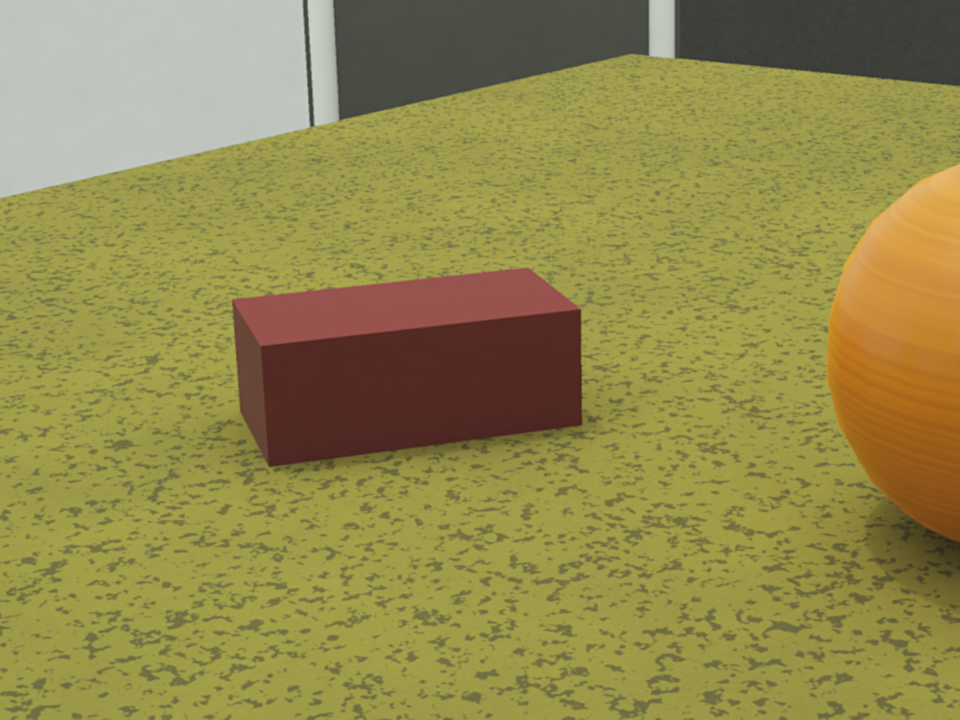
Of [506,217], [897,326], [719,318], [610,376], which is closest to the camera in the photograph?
[897,326]

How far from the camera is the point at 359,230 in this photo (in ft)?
1.690

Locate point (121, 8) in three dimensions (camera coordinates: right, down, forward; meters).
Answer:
(-0.695, -0.681, 3.474)

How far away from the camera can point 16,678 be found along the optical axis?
0.265 meters

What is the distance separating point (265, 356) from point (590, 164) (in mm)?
274

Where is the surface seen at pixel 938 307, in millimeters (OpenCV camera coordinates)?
(69, -8, 269)

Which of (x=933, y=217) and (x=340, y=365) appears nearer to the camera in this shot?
(x=933, y=217)

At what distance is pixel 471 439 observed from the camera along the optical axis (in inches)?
13.90

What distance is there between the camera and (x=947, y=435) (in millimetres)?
269

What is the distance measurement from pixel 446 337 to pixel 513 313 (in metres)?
0.015

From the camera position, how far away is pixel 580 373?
0.356 metres

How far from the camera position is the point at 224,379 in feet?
1.288

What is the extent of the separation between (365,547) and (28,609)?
0.057 meters

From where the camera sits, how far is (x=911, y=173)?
0.566 meters

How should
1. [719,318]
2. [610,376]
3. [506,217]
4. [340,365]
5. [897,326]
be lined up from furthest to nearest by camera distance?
[506,217], [719,318], [610,376], [340,365], [897,326]

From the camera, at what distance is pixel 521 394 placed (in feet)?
1.159

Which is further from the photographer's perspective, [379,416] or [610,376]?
[610,376]

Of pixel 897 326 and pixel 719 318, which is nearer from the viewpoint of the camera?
pixel 897 326

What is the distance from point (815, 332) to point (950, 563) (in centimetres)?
12.6

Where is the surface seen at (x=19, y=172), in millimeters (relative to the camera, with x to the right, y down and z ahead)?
(-918, -374, 3574)

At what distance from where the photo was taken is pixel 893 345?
10.80 inches

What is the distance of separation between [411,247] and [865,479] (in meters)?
0.197

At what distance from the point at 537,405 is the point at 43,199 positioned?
0.263 metres
